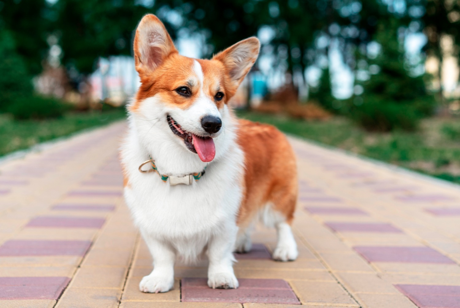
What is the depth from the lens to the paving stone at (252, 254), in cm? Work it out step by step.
Edges: (234, 254), (271, 254)
Physical size parallel to the image plane: about 26.7 cm
Size in pixels = 271 - 234 = 37 px
Focal length: about 470 px
Distance from the camera = focal length * physical size / size in pixels = 470 * 26.7 / 37 = 339.2 cm
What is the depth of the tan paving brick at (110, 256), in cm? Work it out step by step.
Edges: (85, 257), (130, 258)
Physical size parallel to the image plane: about 30.3 cm
Size in pixels = sqrt((130 - 85)^2 + (258 - 257)^2) = 45 px
Distance from the camera = focal length * physical size / size in pixels = 470 * 30.3 / 45 = 316.5 cm
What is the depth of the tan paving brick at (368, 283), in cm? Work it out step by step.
Edges: (335, 271), (395, 291)
Physical size parallel to the image plane: about 37.8 cm
Size in pixels = sqrt((395 - 335)^2 + (291 - 271)^2) = 63 px
Distance from the camera = focal length * physical size / size in pixels = 470 * 37.8 / 63 = 282.0 cm
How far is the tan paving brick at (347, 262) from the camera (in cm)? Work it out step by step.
Edges: (319, 253), (374, 271)
Physical size parallel to the image plane: about 38.9 cm
Size in pixels = sqrt((374 - 319)^2 + (271 - 253)^2) = 58 px
Distance from the camera = focal length * physical size / size in pixels = 470 * 38.9 / 58 = 315.2 cm
